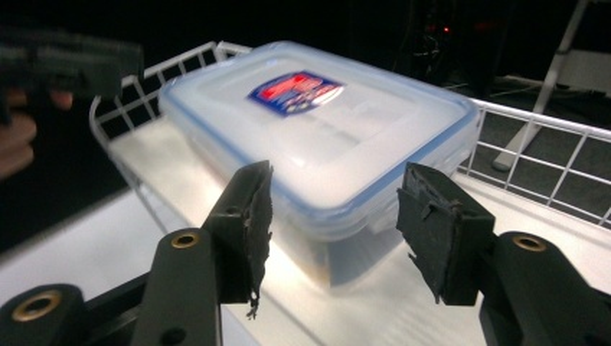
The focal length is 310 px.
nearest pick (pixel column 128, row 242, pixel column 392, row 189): Pixel column 392, row 189.
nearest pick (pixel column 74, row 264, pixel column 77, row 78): Pixel column 77, row 78.
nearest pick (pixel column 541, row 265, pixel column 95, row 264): Pixel column 541, row 265.
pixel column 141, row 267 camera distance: 44 centimeters.
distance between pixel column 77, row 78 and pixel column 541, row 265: 23 centimeters.
